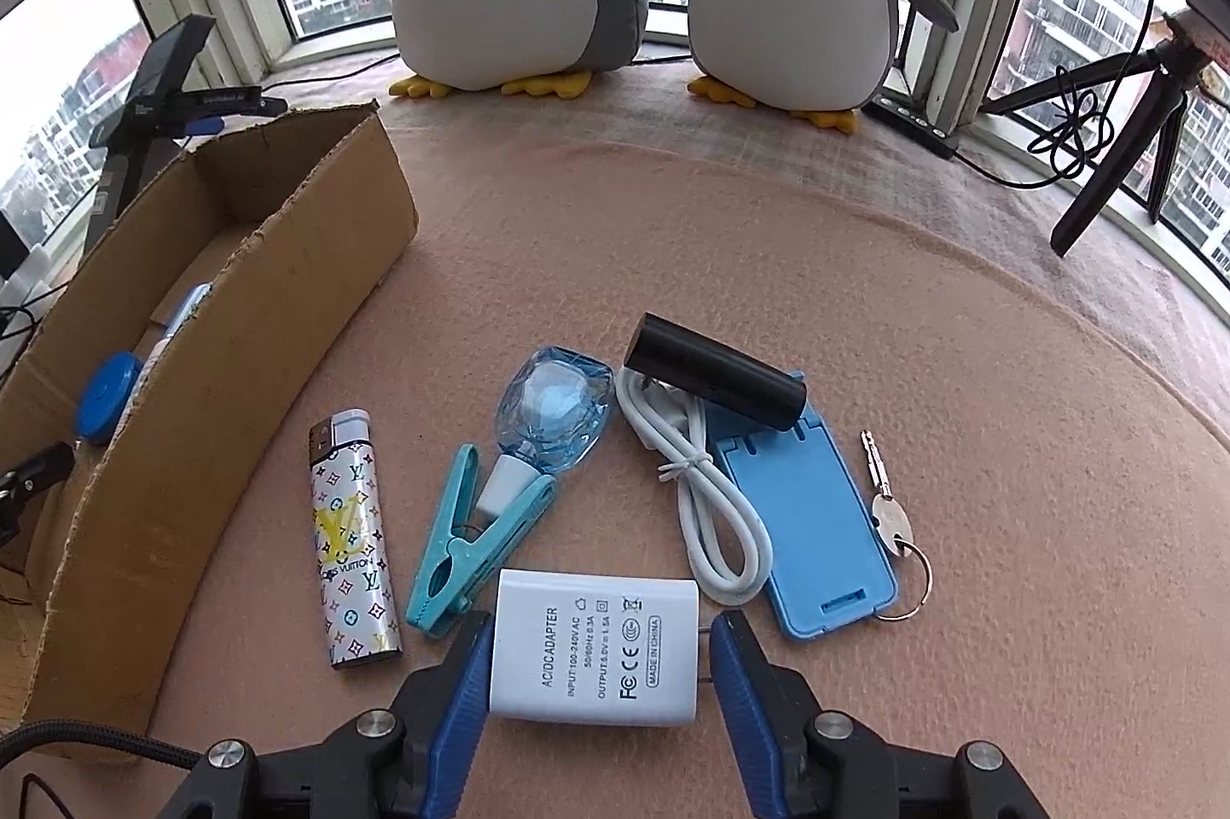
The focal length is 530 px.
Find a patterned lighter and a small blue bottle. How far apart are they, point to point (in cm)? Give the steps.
Patterned lighter: at (351, 551), depth: about 13.9 cm
Small blue bottle: at (555, 406), depth: about 14.7 cm
Offset in the image plane: about 7.2 cm
Depth offset = 14.7 - 13.9 = 0.8 cm
Distance = sqrt(offset in the image plane^2 + depth offset^2) = sqrt(7.2^2 + 0.8^2) = 7.2 cm
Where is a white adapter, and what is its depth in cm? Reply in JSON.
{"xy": [583, 648], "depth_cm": 11.1}
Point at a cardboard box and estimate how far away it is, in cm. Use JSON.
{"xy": [294, 213], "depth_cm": 12.8}
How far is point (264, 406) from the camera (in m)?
0.153
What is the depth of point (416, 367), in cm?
17.5
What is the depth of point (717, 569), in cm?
13.6
